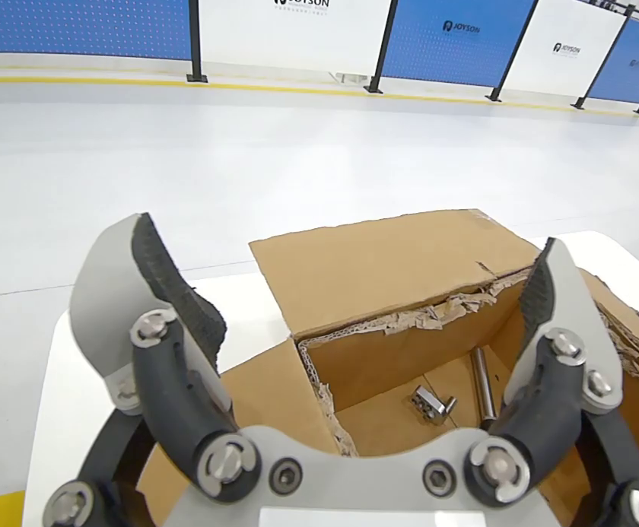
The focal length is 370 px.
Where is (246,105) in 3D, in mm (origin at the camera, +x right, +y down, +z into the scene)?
(-485, -1043, 2365)

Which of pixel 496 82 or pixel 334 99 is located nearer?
pixel 334 99

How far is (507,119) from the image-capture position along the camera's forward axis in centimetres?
312.4

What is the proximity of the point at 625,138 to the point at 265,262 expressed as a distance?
15.679 feet

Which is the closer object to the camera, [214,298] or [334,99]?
[214,298]

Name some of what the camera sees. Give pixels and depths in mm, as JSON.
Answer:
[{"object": "bracket", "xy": [433, 407], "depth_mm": 382}, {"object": "rod", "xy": [484, 381], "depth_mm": 421}]

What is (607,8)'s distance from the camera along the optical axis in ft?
10.19

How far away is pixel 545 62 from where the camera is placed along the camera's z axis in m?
3.34

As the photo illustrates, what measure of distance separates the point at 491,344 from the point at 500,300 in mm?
118

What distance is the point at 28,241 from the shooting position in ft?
4.24

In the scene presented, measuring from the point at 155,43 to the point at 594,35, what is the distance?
4.23 metres

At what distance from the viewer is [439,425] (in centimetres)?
39.0

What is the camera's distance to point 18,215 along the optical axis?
1.37 m

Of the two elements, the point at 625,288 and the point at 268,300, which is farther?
the point at 625,288

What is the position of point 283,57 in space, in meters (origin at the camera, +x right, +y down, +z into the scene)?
(-0.282, -1.552, 2.631)

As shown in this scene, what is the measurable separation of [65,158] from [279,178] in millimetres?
946

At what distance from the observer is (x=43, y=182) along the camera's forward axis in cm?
151.5

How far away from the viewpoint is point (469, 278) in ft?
1.10
